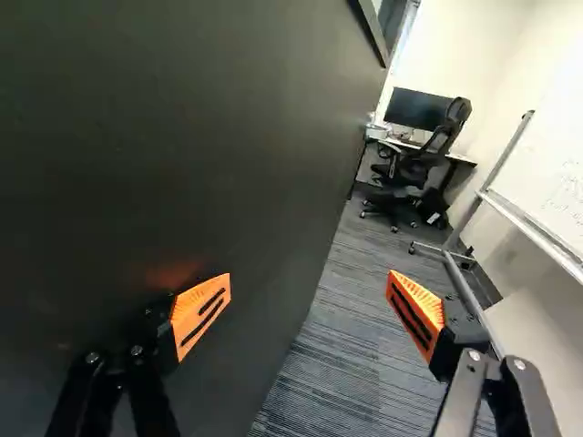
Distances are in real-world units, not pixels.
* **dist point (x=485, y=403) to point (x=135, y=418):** 5 feet
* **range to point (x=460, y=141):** 9 feet
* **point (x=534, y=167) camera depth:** 4 feet
